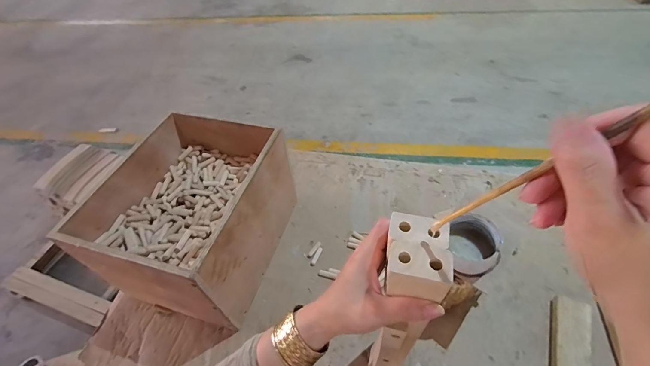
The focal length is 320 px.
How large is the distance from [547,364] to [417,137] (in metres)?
1.773

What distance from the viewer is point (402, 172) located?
84.3 cm

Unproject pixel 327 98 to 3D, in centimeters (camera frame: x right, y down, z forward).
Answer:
(2.0, -66.4, 248.5)

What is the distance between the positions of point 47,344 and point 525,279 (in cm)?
210.8

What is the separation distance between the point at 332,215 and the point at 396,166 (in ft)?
0.759

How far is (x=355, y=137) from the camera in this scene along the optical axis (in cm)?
215.3

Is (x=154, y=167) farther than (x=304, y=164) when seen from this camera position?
No

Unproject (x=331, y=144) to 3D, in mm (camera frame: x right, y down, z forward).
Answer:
(41, -268, 2172)

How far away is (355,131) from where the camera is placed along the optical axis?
7.176 ft

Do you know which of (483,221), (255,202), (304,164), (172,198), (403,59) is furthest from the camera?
(403,59)

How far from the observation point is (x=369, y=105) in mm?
2375

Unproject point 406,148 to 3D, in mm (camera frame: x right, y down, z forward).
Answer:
(500, -214, 1949)

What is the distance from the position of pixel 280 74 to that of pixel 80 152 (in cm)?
159.3

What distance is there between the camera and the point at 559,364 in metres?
0.514

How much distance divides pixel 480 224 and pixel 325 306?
1.052ft

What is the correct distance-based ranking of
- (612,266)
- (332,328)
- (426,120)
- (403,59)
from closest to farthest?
(612,266)
(332,328)
(426,120)
(403,59)

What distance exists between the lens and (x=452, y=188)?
0.797 m

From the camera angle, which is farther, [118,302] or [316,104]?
[316,104]

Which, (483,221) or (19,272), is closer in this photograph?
(483,221)

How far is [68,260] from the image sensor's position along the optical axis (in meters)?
1.782

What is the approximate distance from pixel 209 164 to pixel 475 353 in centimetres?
64.1

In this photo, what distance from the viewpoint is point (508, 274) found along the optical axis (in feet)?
2.078

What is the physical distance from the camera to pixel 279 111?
2.464 m
